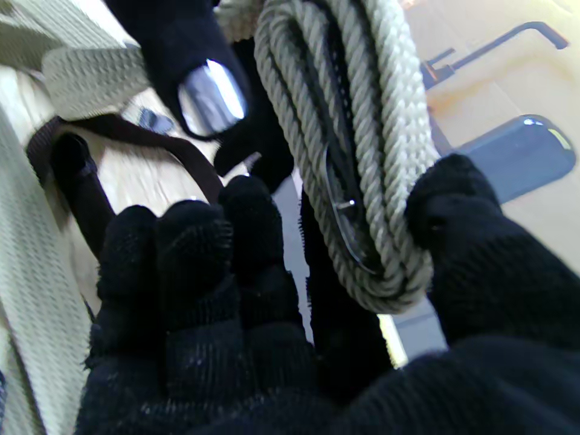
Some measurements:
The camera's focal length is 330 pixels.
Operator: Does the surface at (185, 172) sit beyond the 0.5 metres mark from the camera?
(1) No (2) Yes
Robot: (1) No
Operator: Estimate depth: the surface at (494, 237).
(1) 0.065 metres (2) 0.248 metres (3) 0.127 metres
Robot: (1) 0.065 metres
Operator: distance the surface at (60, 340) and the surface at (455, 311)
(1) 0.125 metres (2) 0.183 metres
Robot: (2) 0.183 metres
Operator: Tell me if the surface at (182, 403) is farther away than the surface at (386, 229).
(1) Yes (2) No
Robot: (2) No
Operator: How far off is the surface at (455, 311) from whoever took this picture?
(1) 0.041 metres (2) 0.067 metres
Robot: (2) 0.067 metres
